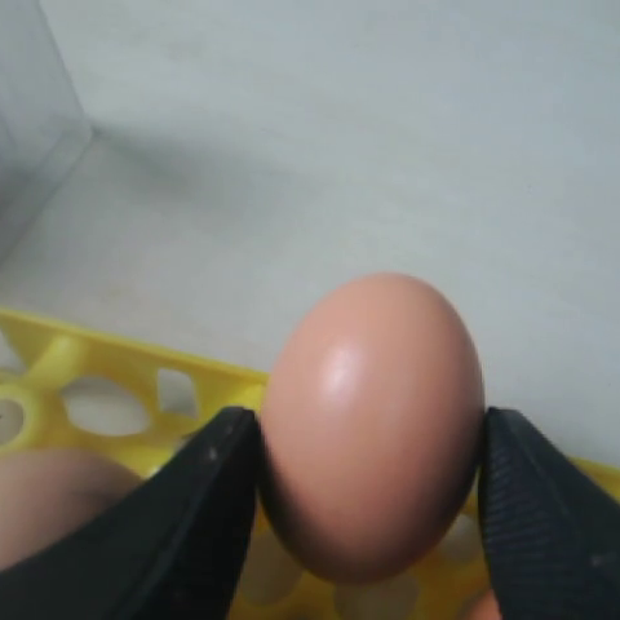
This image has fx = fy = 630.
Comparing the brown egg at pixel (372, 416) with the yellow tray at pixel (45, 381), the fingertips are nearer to the brown egg.
